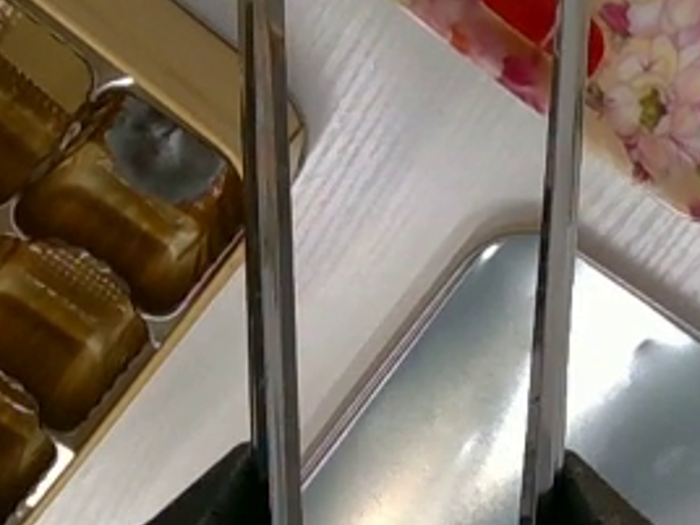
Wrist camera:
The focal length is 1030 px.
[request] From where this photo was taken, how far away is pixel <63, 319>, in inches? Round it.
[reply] Approximately 12 inches
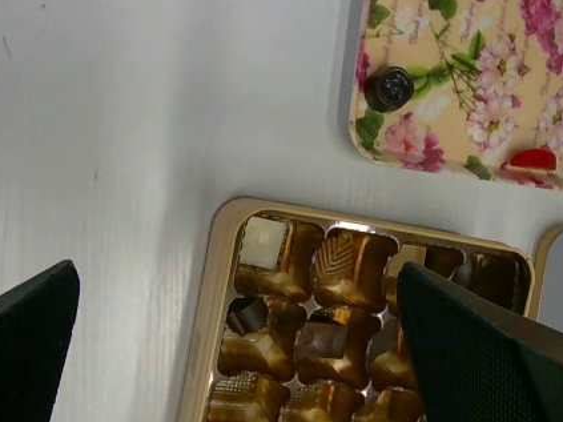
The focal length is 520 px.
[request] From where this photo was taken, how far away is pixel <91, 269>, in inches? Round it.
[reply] Approximately 11 inches
